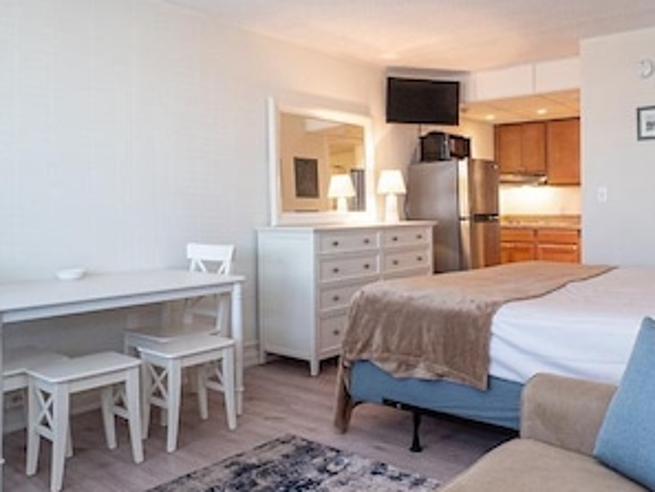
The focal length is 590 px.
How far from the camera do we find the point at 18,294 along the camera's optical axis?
282 cm

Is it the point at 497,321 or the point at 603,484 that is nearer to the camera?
the point at 603,484

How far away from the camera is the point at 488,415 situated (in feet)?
8.00

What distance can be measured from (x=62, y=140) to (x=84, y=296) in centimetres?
115

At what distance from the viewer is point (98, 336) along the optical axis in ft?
11.7

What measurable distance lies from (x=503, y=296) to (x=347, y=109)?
9.45ft

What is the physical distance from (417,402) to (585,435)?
112 centimetres

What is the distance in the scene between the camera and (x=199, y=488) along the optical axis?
2.49 metres

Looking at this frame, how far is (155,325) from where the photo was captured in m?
3.82

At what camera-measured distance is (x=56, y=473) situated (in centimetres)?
252

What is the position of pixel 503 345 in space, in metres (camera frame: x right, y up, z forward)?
(0.72, -0.39, 2.37)

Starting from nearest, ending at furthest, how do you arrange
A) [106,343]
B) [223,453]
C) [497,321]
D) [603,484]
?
[603,484]
[497,321]
[223,453]
[106,343]

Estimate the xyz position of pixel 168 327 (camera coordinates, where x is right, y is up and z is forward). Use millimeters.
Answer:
(-955, -487, 3795)

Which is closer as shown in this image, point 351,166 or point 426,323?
point 426,323

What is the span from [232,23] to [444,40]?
64.2 inches

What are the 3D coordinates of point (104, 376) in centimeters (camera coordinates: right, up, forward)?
(-93, -54, 267)

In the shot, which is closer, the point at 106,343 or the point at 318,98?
the point at 106,343

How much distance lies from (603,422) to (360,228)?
3.00 metres

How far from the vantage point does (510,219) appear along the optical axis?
7324 millimetres

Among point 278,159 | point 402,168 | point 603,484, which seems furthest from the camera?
point 402,168

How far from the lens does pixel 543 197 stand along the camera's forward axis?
7.38 metres

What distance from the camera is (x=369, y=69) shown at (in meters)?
5.26

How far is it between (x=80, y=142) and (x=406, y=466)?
2500 mm
